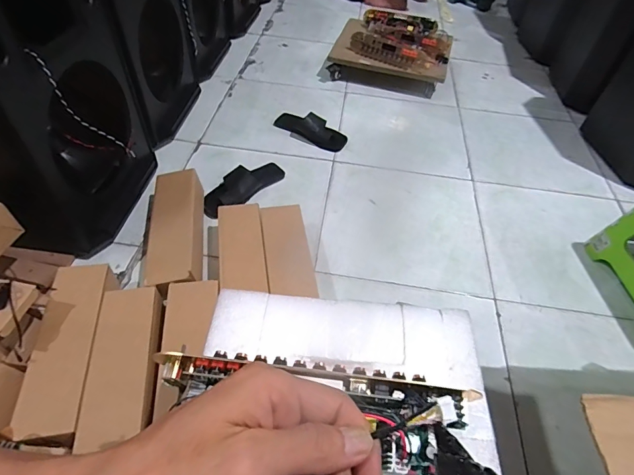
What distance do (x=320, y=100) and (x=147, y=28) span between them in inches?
21.88

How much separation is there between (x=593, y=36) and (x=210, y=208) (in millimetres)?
1312

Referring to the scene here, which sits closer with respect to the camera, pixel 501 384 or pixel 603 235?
pixel 501 384

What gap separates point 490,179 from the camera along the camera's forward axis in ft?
3.624

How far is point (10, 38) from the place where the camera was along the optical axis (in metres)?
0.577

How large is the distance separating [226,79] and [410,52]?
0.631 m

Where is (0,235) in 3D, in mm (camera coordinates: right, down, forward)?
(-538, -4, 667)

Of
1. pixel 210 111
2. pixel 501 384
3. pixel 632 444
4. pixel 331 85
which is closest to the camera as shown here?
pixel 632 444

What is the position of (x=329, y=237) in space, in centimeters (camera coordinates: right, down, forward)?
(2.9, -0.1, 93.0)

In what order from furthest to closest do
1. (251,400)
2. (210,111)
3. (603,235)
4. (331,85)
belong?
1. (331,85)
2. (210,111)
3. (603,235)
4. (251,400)

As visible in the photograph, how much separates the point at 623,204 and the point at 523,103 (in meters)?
0.518

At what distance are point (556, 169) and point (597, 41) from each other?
0.471 meters

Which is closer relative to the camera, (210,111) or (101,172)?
(101,172)

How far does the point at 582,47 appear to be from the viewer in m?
1.308

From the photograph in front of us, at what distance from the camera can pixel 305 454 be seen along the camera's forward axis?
161 millimetres

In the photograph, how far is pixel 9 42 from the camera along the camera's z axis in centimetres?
57.9

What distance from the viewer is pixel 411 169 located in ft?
3.678

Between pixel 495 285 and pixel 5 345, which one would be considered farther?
pixel 495 285

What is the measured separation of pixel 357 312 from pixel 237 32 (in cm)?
145.6

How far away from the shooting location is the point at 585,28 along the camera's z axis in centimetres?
130.0

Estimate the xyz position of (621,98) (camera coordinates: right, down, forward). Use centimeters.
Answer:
(85.7, -39.2, 110.4)

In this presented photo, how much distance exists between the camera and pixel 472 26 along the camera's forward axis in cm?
177.9

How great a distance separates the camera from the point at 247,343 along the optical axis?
0.415 metres
